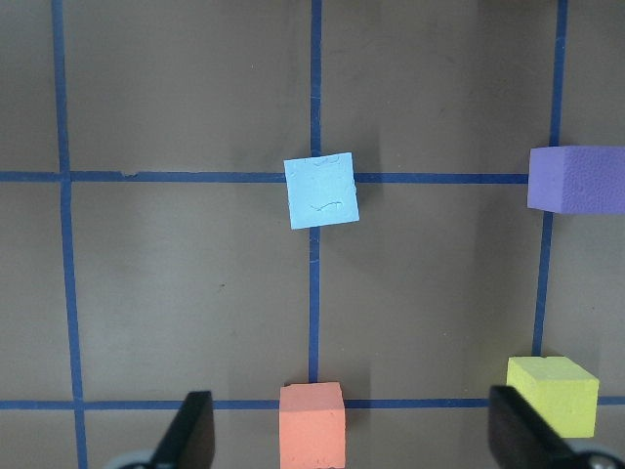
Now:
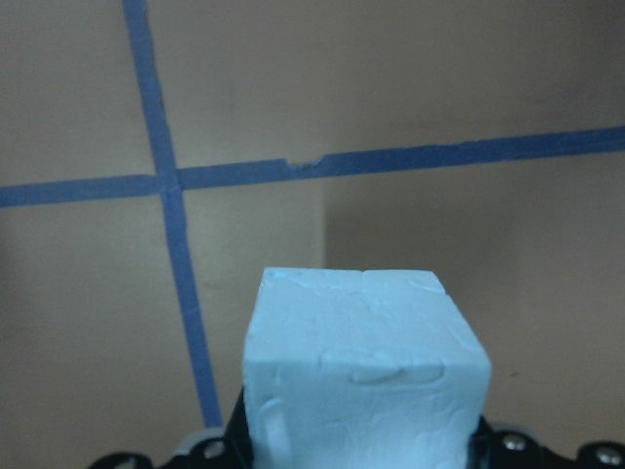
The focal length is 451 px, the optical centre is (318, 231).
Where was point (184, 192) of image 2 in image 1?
[72, 183]
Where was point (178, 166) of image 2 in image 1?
[70, 169]
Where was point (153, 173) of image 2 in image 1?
[58, 172]
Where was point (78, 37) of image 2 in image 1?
[32, 109]
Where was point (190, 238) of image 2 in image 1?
[72, 205]
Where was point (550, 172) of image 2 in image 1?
[237, 188]
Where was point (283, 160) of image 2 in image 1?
[119, 172]
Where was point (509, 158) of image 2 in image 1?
[219, 181]
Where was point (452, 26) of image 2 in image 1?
[194, 124]
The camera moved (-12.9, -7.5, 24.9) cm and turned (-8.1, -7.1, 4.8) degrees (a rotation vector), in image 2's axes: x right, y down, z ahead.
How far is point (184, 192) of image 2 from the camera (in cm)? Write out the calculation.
Match in image 1: (72, 183)
Lens distortion: small
Corrected for the turn = (72, 183) rotated by (8.1, 7.1, -4.8) degrees = (130, 140)
Disparity in x = 130 - 184 = -54 px
Pixels from centre = 130 - 318 = -188 px
Depth = (focal length * move right - pixels from centre * move ahead) / disparity = (451 * (-12.9) - (-188) * 24.9) / (-54) = (-5817.9 - (-4681.2)) / (-54) = -1136.7 / (-54) = 21.1 cm
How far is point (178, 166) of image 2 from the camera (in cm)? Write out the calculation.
Match in image 1: (70, 169)
Lens distortion: small
Corrected for the turn = (70, 169) rotated by (8.1, 7.1, -4.8) degrees = (127, 126)
Disparity in x = 127 - 178 = -51 px
Pixels from centre = 127 - 318 = -191 px
Depth = (focal length * move right - pixels from centre * move ahead) / disparity = (451 * (-12.9) - (-191) * 24.9) / (-51) = (-5817.9 - (-4755.9)) / (-51) = -1062 / (-51) = 20.8 cm
